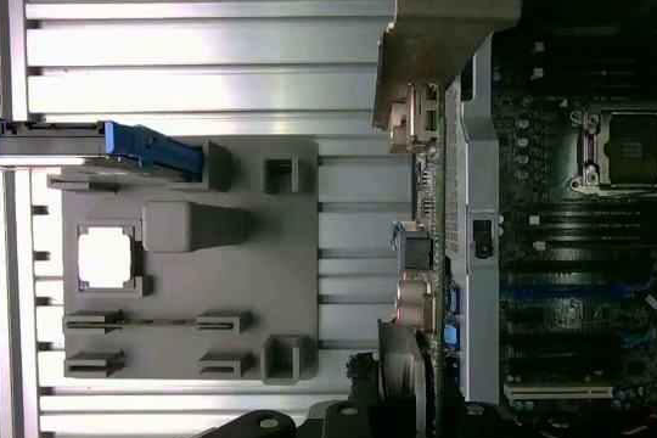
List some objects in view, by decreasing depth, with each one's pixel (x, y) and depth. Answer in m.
- gray plastic block: [285, 359], 0.396 m
- white square chip: [105, 256], 0.393 m
- gray plastic block: [285, 175], 0.392 m
- gray plastic block: [218, 364], 0.389 m
- gray plastic block: [83, 364], 0.387 m
- gray plastic block: [57, 181], 0.369 m
- gray plastic block: [168, 226], 0.268 m

